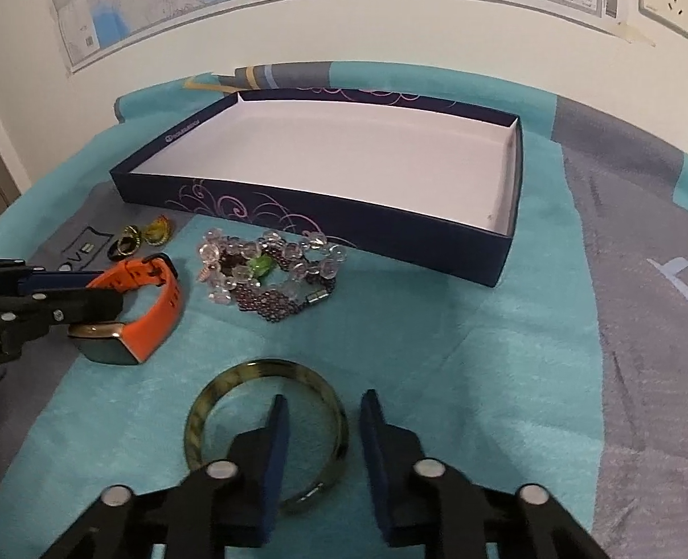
real distance the surface at 261,478 to the surface at 345,240 (meters)	0.137
estimated depth of the surface at 76,420 (meters)	0.122
the surface at 93,443 z distance from camera (meters)	0.115
